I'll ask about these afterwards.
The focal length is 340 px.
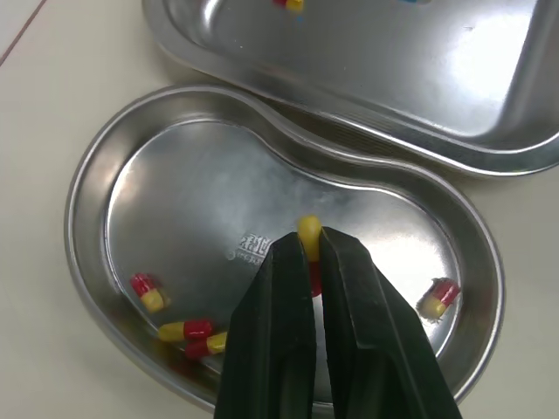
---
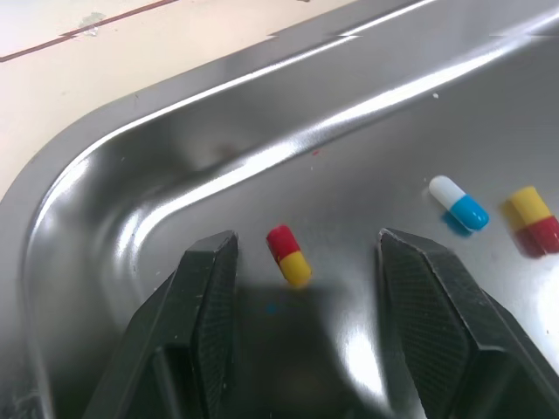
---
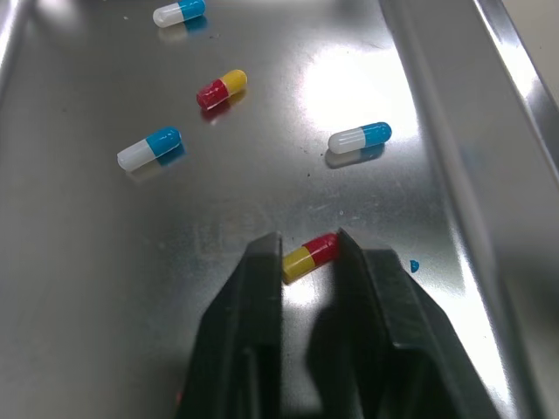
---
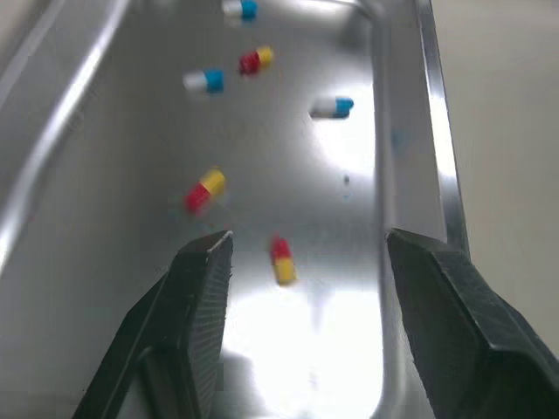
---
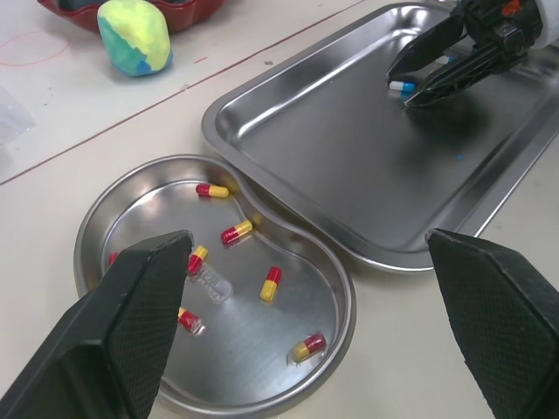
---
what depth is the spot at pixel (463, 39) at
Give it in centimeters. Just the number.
31.7
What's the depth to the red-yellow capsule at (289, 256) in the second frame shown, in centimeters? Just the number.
10.0
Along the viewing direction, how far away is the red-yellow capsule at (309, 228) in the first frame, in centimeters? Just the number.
9.6
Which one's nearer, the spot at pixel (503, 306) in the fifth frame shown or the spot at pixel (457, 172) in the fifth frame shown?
spot at pixel (503, 306) in the fifth frame shown
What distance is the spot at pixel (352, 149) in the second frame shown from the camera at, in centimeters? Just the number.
11.7
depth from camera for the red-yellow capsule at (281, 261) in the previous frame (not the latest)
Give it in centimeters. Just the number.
14.5
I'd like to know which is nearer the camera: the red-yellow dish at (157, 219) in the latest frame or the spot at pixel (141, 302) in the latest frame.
spot at pixel (141, 302) in the latest frame
